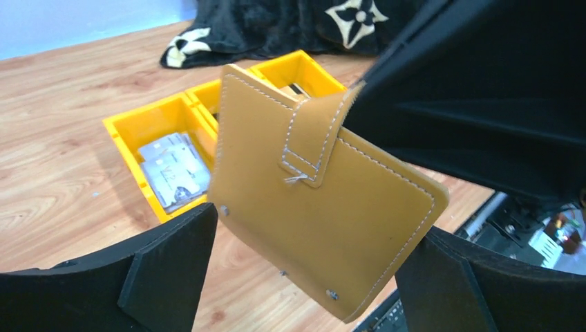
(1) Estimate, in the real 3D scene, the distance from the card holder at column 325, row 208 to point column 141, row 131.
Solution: 16.4 in.
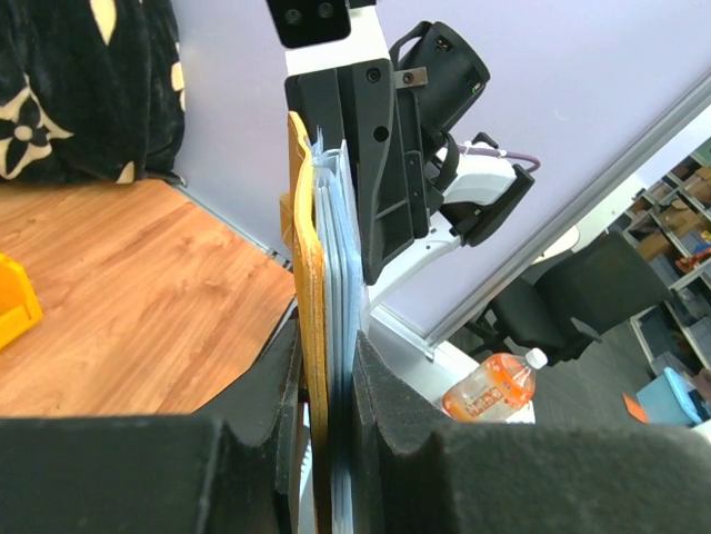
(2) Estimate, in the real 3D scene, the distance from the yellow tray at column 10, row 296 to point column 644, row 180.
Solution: 162.0 in.
